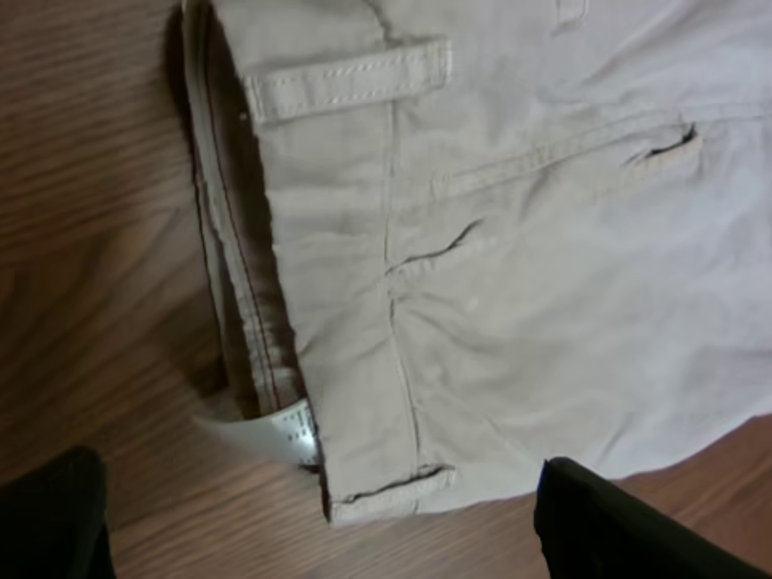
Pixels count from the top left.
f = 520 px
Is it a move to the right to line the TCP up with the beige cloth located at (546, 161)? yes
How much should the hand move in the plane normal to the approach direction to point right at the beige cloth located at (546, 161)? You'd move 8.7 centimetres to the right and 2.8 centimetres up.
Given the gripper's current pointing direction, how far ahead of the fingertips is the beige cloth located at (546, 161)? 13.6 centimetres from the fingertips.
